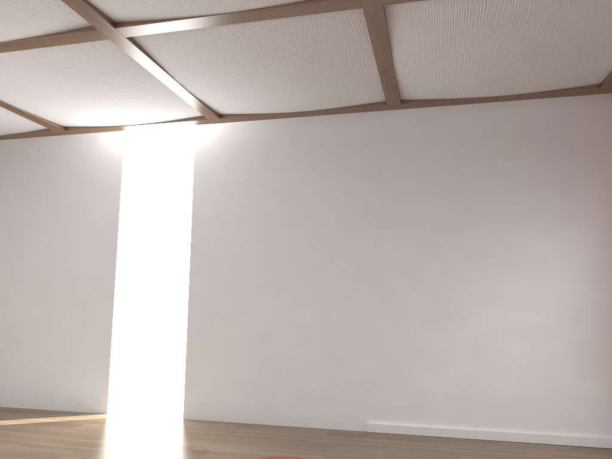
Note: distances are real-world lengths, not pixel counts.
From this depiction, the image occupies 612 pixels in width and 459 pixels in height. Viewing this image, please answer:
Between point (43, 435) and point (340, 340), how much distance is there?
2216 millimetres

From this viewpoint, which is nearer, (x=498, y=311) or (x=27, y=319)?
(x=498, y=311)

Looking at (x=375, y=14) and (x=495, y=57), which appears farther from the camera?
(x=495, y=57)

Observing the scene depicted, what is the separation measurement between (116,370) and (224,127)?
2307 millimetres

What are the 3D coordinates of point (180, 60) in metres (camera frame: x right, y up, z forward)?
(-0.75, 1.01, 3.15)

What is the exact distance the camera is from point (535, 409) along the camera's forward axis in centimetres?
369

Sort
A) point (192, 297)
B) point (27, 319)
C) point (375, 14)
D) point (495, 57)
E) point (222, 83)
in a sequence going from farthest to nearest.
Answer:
point (27, 319) → point (192, 297) → point (222, 83) → point (495, 57) → point (375, 14)

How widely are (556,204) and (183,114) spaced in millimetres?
2865

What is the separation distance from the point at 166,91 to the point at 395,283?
2.17 metres

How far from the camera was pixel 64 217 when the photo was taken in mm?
4832

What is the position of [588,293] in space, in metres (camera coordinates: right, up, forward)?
(1.98, -0.45, 3.71)

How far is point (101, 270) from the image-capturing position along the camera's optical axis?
15.3ft

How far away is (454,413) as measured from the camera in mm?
3809

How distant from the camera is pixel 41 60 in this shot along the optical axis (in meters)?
3.16

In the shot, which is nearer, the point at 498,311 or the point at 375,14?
the point at 375,14

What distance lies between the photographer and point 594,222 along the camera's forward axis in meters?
3.76

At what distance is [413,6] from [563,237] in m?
2.13

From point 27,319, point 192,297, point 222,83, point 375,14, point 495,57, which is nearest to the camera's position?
point 375,14

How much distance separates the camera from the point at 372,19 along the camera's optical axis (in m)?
2.69

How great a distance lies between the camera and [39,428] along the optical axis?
3.91 metres

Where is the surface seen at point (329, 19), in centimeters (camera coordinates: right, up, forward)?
(12, 108, 272)

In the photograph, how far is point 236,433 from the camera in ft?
12.6

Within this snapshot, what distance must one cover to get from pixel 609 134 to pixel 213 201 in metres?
3.08
